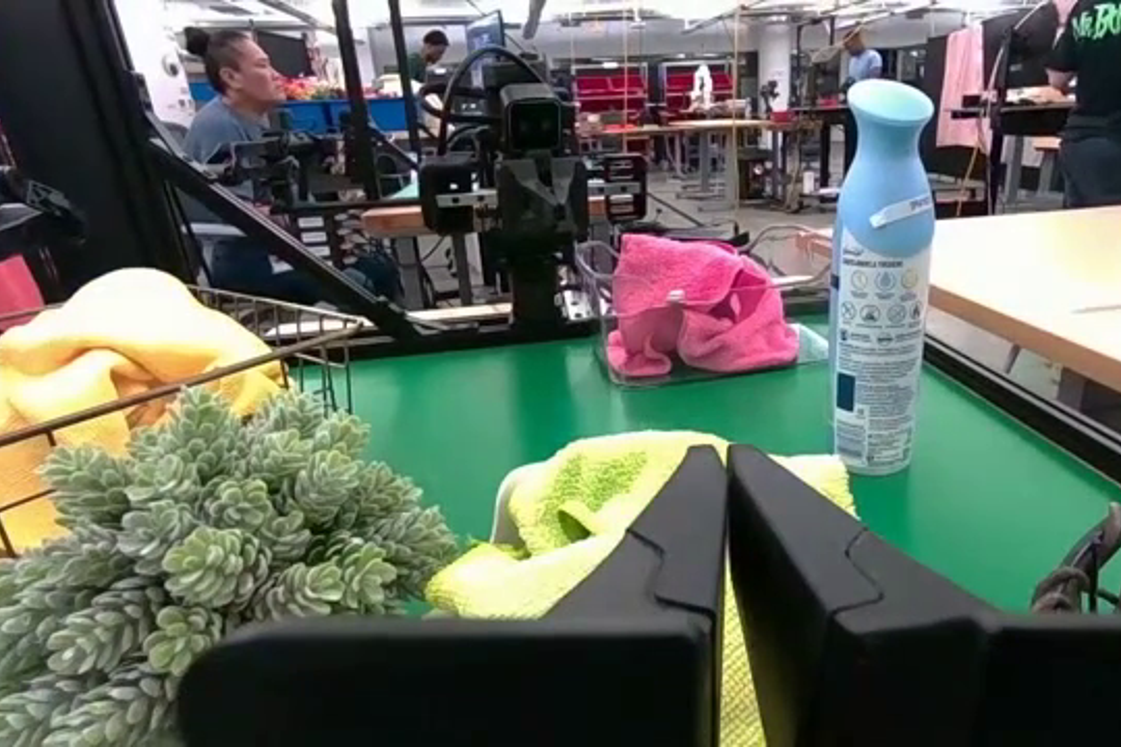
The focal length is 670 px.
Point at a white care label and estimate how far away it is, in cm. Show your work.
Position in the image: (883, 281)
Edges: (836, 350), (921, 359)
Span in the image = sqrt((921 - 836)^2 + (359 - 350)^2) = 85 px
Actual span: about 5.5 cm
Depth = focal length * actual span / span in the image = 670 * 5.5 / 85 = 43.4 cm
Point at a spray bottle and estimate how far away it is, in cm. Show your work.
Position in the image: (887, 204)
Edges: (863, 471), (895, 83)
Span in the image = sqrt((895 - 863)^2 + (471 - 83)^2) = 389 px
Actual span: about 25.0 cm
Depth = focal length * actual span / span in the image = 670 * 25.0 / 389 = 43.1 cm
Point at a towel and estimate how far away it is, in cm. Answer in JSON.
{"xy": [582, 494], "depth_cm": 26.9}
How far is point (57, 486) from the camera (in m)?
0.214
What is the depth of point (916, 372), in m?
0.446
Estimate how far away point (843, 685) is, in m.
0.057
